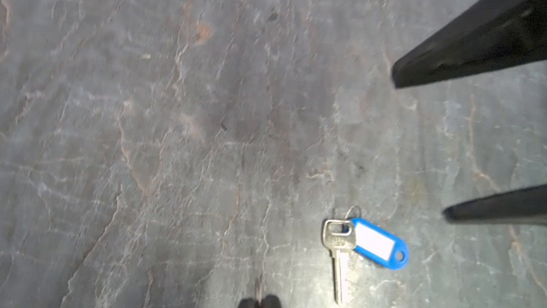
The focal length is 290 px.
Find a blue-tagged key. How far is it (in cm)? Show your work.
Location: (380, 245)
Endpoints: (353, 232), (407, 260)
Apparent size = √((407 − 353)² + (260 − 232)²) = 61 px
True size ≈ 4.4 cm
Depth = focal length × true size / apparent size = 290 × 4.4 / 61 = 20.9 cm
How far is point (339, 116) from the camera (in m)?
0.245
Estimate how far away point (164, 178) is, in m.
0.196
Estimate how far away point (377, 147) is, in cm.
24.6
